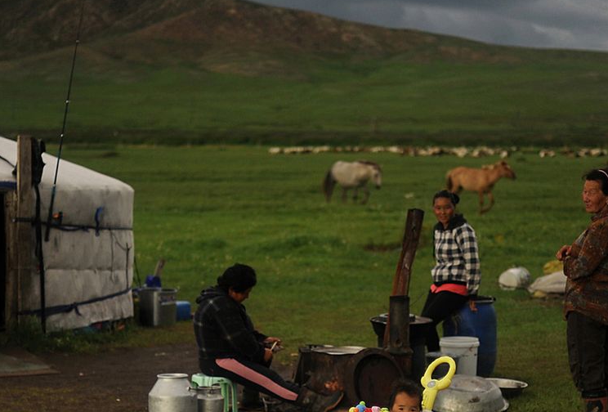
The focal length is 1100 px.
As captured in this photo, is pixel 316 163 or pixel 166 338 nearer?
pixel 166 338

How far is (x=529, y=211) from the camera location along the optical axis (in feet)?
75.6

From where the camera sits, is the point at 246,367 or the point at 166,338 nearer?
the point at 246,367

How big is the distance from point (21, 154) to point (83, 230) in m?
1.20

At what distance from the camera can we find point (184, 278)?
14.9 metres

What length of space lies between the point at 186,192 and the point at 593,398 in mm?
22193

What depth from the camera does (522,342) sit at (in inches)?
411

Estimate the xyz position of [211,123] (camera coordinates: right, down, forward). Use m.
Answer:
(-6.42, -5.73, 76.19)

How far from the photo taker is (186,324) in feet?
39.5

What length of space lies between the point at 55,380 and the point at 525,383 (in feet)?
12.3

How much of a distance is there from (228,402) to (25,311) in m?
3.52

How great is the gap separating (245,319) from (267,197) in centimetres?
1945

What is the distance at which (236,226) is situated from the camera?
20.7 metres

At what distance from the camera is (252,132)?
2632 inches

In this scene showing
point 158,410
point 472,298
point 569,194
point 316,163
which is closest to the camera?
point 158,410

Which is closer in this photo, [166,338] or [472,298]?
[472,298]

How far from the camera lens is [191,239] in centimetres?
1865

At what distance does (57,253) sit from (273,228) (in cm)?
998

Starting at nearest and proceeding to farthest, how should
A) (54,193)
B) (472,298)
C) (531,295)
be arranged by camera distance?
(472,298) → (54,193) → (531,295)

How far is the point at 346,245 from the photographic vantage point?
59.1ft

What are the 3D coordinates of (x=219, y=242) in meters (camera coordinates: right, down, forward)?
(-1.39, 0.60, 18.02)

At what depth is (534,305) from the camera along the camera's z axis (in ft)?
41.8

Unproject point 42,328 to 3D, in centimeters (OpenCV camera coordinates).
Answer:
(-252, 117, 1044)
